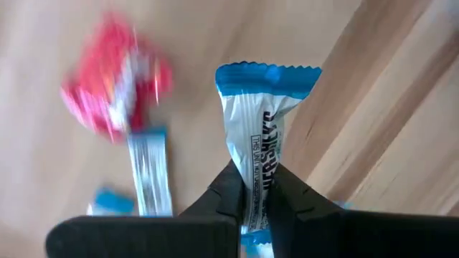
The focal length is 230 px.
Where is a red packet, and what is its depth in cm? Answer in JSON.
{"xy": [115, 82], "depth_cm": 17.0}
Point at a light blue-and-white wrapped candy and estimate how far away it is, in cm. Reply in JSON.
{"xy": [262, 136], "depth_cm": 8.4}
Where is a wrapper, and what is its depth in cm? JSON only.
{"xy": [259, 170], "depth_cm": 8.5}
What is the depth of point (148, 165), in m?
0.20
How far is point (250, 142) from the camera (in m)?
0.08
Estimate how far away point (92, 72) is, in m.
0.18
